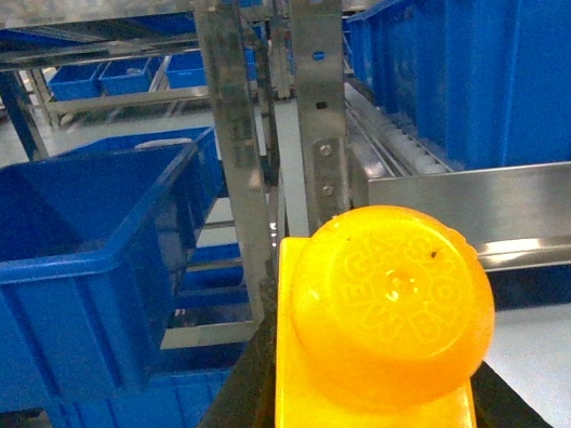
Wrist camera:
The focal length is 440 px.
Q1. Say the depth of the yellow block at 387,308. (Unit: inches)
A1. 2.4 inches

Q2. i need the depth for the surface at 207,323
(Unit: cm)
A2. 59.9 centimeters

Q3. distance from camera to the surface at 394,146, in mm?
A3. 510 millimeters

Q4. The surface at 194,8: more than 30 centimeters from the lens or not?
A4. Yep

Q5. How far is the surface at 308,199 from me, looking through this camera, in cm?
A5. 52.4 centimeters

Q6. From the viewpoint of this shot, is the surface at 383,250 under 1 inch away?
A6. Nope

